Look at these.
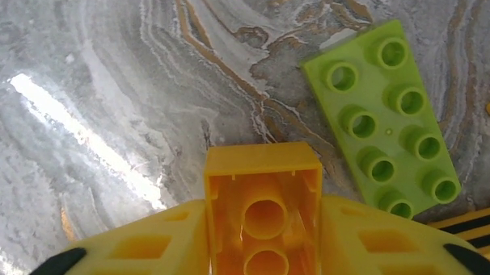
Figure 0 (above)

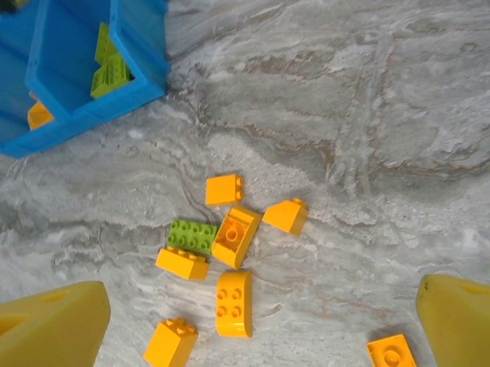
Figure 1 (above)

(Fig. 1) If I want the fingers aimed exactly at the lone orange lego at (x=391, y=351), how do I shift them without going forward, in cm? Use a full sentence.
The horizontal and vertical correction to target the lone orange lego at (x=391, y=351) is 10.6 centimeters to the right and 16.7 centimeters down.
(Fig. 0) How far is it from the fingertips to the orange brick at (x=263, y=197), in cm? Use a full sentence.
The orange brick at (x=263, y=197) lies roughly 1.1 centimeters from the fingertips.
